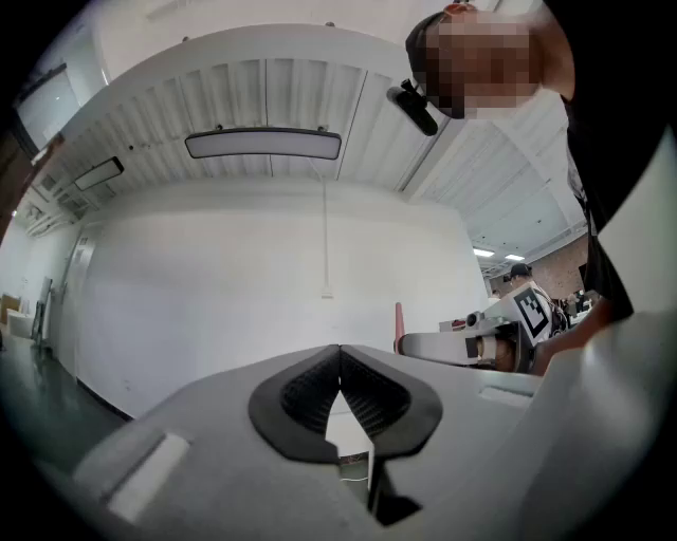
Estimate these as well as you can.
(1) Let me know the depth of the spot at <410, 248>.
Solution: Around 1665 mm.
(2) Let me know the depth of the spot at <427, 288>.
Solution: Around 1518 mm.
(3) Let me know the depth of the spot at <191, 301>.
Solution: Around 1013 mm.
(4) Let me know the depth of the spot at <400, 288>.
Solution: Around 1448 mm.
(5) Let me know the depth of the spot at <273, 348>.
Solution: Around 1043 mm.
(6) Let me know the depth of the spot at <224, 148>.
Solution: Around 945 mm.
